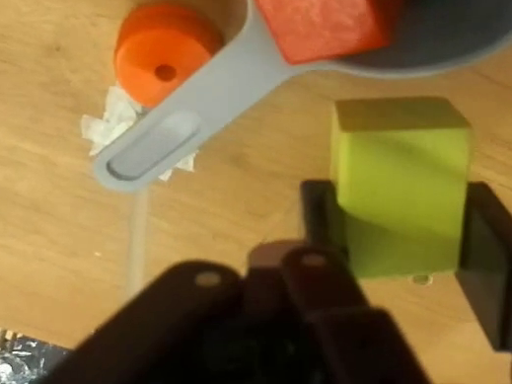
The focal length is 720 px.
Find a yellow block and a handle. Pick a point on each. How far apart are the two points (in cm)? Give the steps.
Yellow block: pixel (402, 137), depth ≈ 15.0 cm
Handle: pixel (244, 73), depth ≈ 19.8 cm
Offset across the image ≈ 3.8 cm
Depth offset = 19.8 - 15.0 = 4.8 cm
Distance = √(offset across the image² + depth offset²) = √(3.8² + 4.8²) = 6.1 cm
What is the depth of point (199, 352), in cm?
11.1
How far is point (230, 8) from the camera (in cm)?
25.2
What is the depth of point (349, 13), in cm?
16.5
